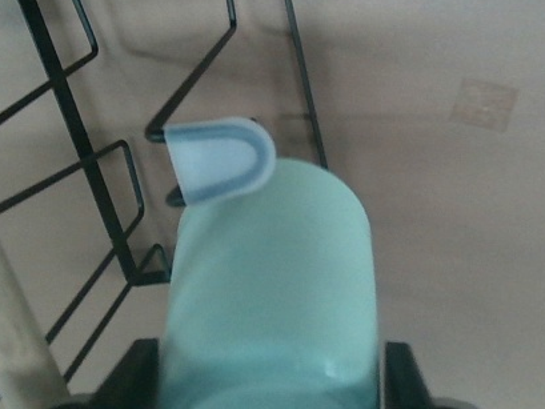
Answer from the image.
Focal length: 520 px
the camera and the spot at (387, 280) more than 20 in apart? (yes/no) No.
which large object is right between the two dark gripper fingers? the mint-green cup-like item
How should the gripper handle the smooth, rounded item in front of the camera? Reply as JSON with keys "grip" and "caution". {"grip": "close gently and evenly on opposite sides", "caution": "the surface looks smooth and could slip, so avoid squeezing hard or jerking"}
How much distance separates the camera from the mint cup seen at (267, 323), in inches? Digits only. 5.1
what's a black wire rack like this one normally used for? holding or drying items such as dishes
